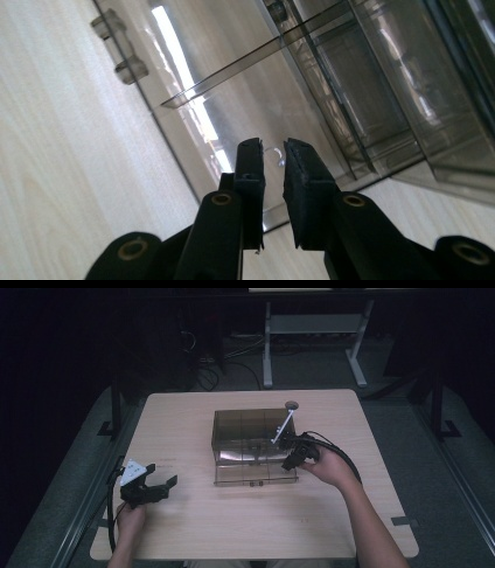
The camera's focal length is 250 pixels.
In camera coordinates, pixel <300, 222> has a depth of 2.9 inches.
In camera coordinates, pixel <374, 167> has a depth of 6.4 inches.
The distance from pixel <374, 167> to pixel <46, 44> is 9.0 inches.
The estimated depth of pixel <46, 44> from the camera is 6.5 inches.
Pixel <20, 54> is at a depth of 6.5 inches.
